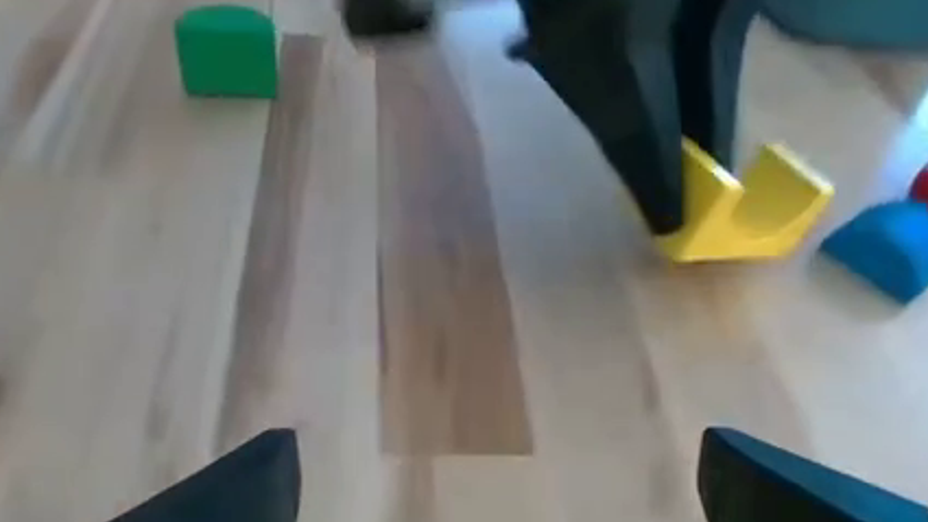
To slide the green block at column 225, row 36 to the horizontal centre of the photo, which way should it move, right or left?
right
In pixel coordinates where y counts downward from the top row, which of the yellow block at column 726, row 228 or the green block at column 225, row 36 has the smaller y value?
the green block
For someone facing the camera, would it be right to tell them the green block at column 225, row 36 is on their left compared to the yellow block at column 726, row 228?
no
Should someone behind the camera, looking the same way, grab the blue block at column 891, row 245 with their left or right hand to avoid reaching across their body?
right
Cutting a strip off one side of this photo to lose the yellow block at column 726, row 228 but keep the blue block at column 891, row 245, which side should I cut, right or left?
left
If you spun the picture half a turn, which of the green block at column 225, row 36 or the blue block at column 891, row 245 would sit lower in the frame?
the green block
